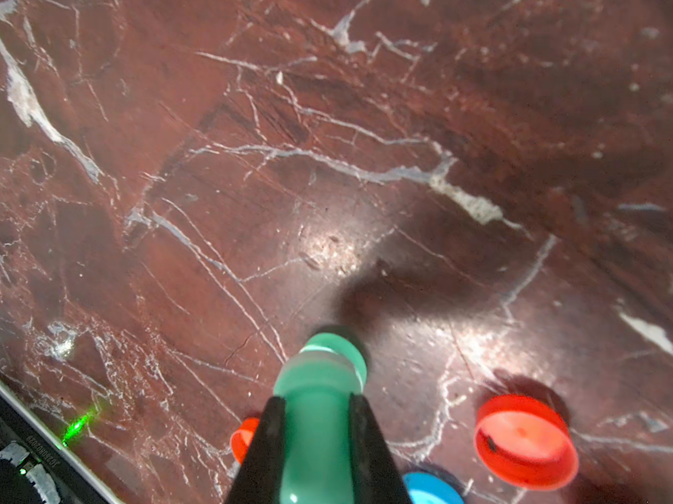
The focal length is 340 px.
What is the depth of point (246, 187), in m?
0.12
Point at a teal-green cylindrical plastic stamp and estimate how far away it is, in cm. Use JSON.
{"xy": [324, 374], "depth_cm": 9.6}
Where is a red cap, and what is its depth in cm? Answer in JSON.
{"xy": [524, 446], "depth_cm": 10.9}
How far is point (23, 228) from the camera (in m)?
0.20
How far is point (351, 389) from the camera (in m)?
0.10
